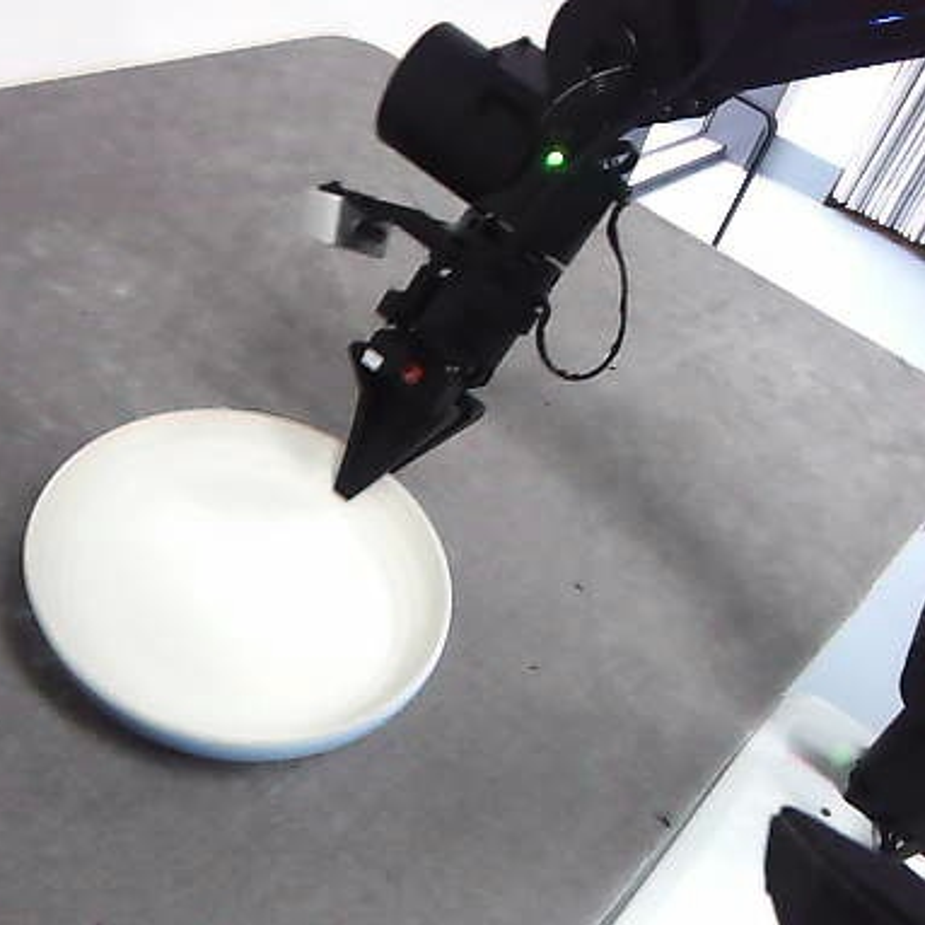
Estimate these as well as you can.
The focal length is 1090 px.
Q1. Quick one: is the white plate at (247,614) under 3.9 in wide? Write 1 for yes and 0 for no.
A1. 0

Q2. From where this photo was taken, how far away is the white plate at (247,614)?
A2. About 22.1 in.

